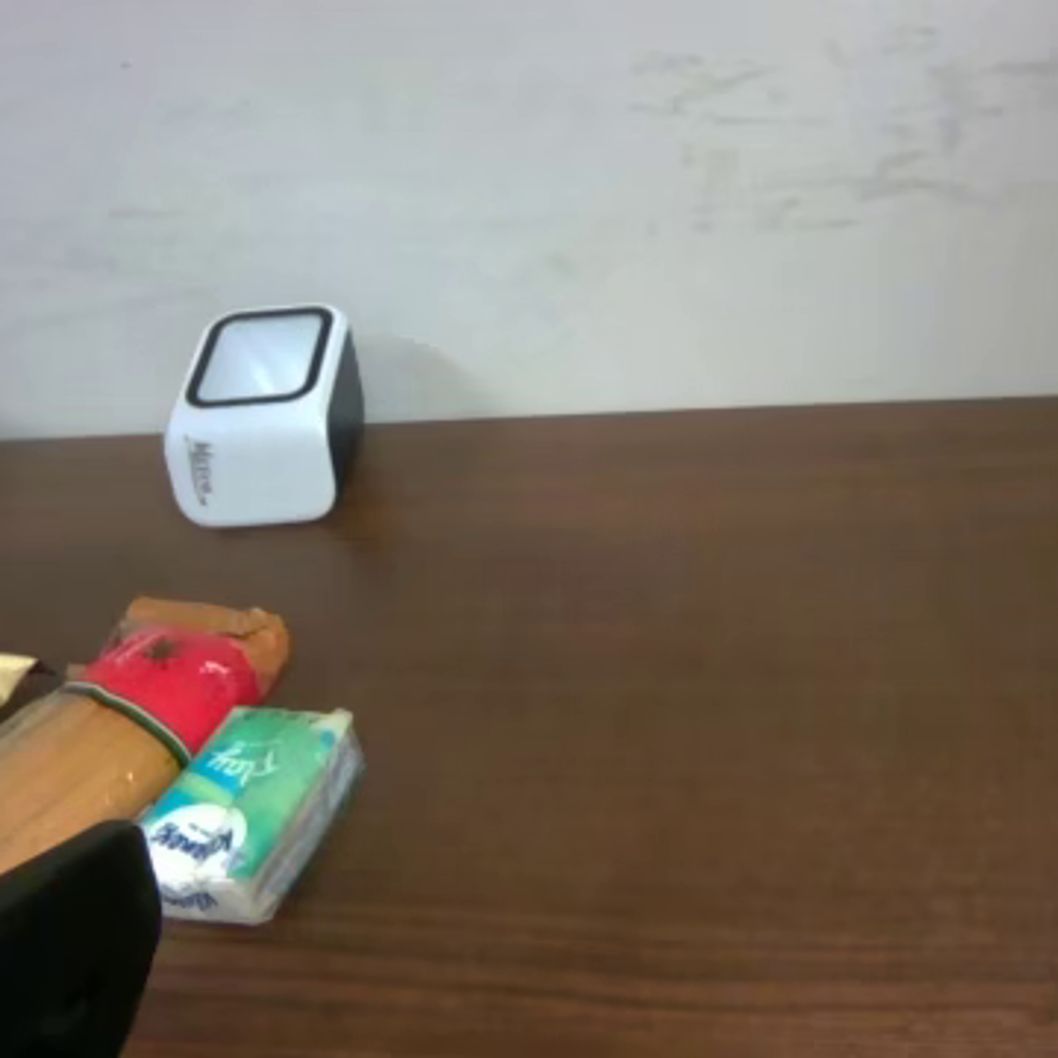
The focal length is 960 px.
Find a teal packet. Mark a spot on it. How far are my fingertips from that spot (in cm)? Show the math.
Where the fingertips would meet: at (615, 875), depth: about 9.5 cm
Teal packet: at (245, 812), depth: about 30.4 cm
Ahead = object depth - fingertip depth = 30.4 - 9.5 = 20.9 cm
Right of the fingertips: about -11.9 cm
Down from the fingertips: about 5.7 cm
Distance = sqrt(ahead^2 + right^2 + down^2) = sqrt(20.9^2 + (-11.9)^2 + 5.7^2) = 24.7 cm
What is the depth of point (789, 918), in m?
0.288
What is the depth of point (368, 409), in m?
0.653
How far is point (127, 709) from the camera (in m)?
0.342
